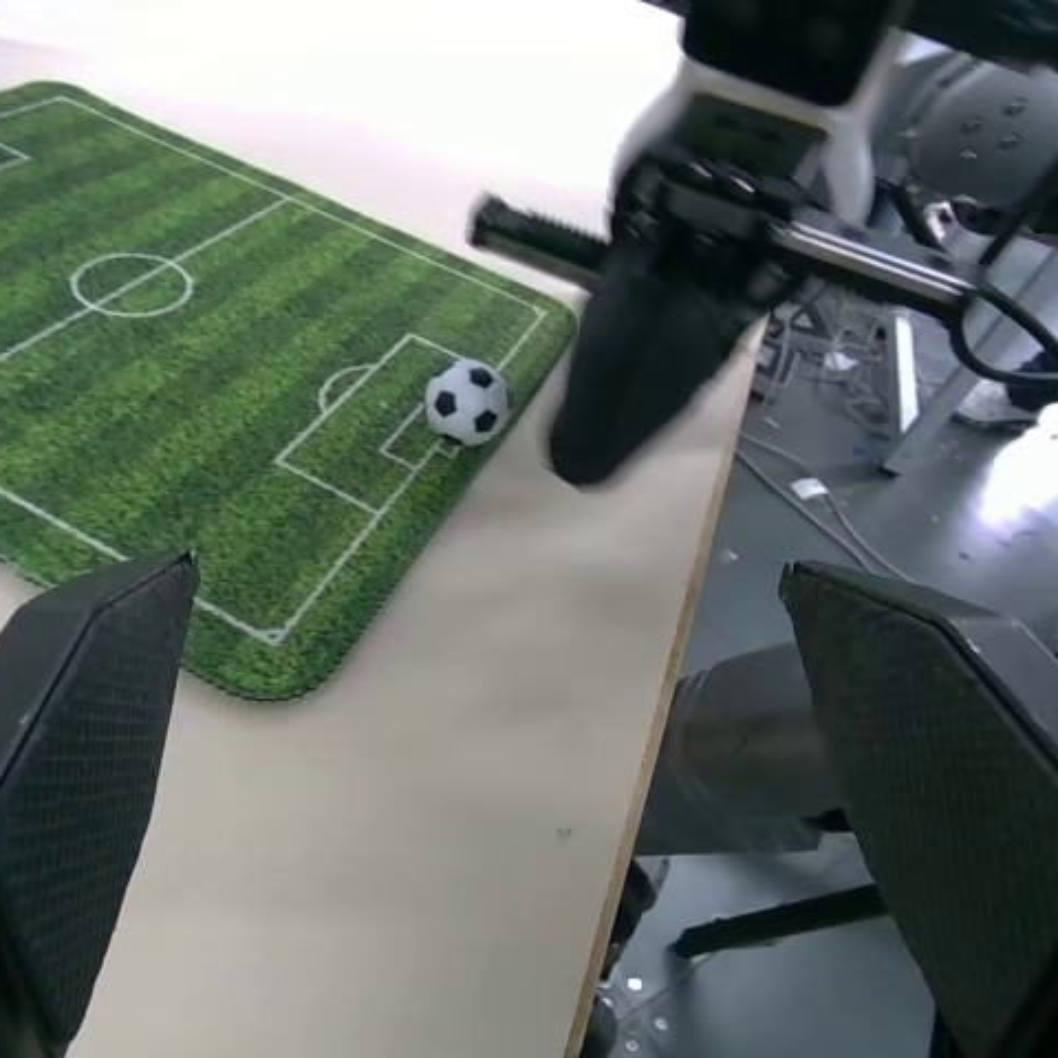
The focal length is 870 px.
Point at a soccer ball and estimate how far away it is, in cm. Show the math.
Pixel: (466, 404)
Edges: (466, 360), (466, 446)
Apparent span = 446 - 360 = 86 px
True span ≈ 2.2 cm
Distance = focal length × true span / apparent span = 870 × 2.2 / 86 = 22.3 cm
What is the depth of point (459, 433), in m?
0.225
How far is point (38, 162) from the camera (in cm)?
29.2
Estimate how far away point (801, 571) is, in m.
0.101
